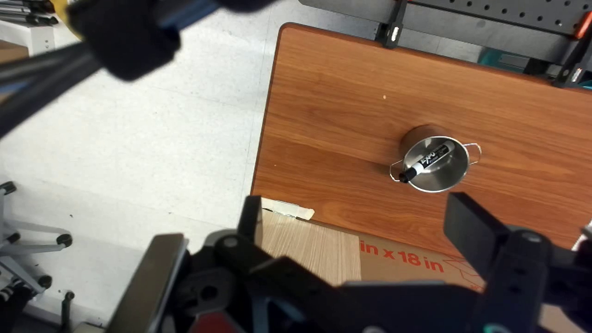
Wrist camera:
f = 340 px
Of the two, the point at (442,74) and the point at (102,242), the farther is the point at (102,242).
Comparing how far the point at (267,199) and the black marker near (430,158) are from the camera, the farther is the point at (267,199).
The point at (69,249) and the point at (576,173) differ in depth, and the closer of them is the point at (576,173).
Along the camera's viewing axis, the point at (395,36) is 527 millimeters out.
The depth of the point at (537,152) is 563 millimeters.
Measured in 3D, the distance from the point at (102,242) to the black marker near (430,158) is 1981 millimeters.
